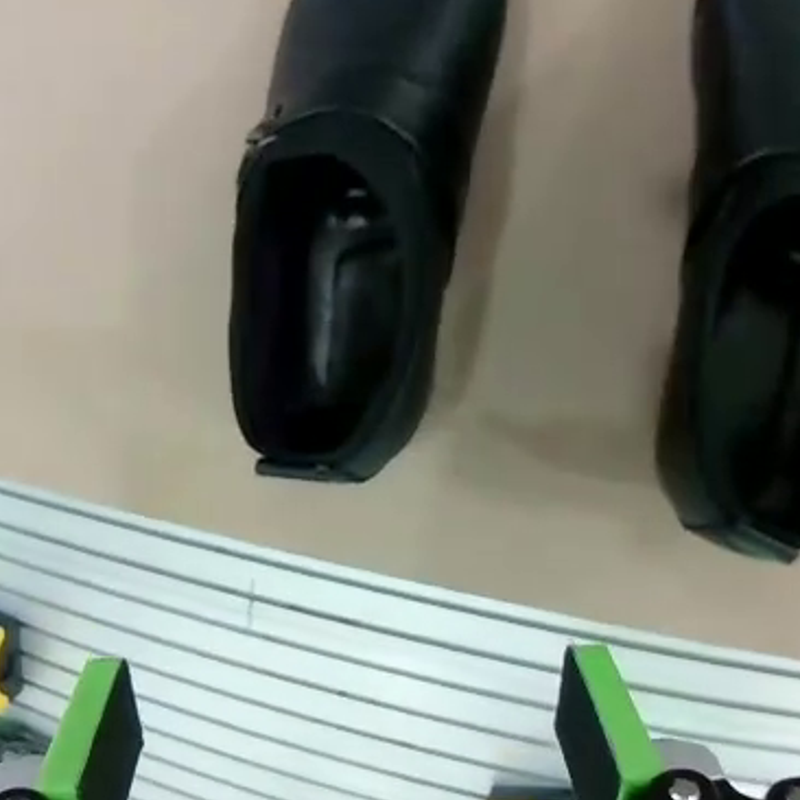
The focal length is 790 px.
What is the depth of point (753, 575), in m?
0.311
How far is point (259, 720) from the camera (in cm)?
58.8
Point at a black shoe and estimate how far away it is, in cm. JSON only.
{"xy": [353, 175], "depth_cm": 24.9}
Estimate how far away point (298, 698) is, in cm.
57.1
